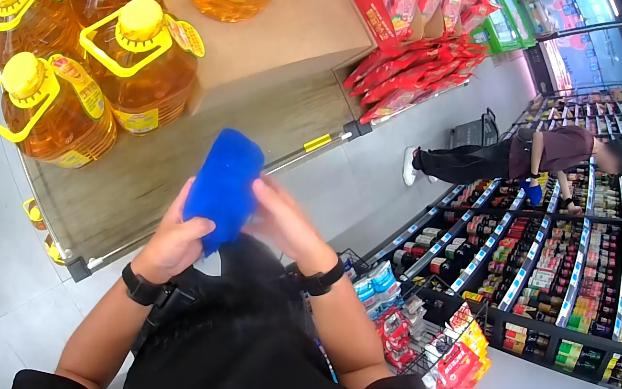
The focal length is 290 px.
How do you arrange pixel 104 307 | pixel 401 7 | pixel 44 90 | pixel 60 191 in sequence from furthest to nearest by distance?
pixel 401 7 > pixel 60 191 > pixel 104 307 > pixel 44 90

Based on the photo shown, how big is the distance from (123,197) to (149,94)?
26.8 cm

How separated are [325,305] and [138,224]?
39.8cm

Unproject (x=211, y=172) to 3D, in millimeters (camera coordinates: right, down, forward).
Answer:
(-114, -26, 323)

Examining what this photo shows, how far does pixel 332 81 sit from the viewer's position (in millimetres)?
769

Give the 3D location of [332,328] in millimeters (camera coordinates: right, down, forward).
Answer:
(36, 187, 384)

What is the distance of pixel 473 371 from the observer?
831mm

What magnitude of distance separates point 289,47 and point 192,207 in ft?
1.168

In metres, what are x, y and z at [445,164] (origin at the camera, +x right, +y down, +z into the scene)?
(0.887, -0.198, 1.770)

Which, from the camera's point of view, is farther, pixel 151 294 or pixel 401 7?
pixel 401 7

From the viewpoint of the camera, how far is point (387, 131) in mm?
2050

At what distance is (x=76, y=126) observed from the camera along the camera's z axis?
270 millimetres

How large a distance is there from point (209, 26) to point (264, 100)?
251mm

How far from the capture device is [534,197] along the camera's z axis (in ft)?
4.433

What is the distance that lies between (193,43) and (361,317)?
470mm

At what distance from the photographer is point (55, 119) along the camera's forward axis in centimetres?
24.6

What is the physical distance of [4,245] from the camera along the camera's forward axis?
2.758ft

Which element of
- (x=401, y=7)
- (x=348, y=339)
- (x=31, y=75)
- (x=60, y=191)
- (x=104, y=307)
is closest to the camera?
(x=31, y=75)

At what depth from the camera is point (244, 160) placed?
0.345 m

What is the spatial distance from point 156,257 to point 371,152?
1.838 meters

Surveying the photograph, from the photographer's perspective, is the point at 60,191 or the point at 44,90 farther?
the point at 60,191

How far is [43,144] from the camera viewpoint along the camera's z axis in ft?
0.841
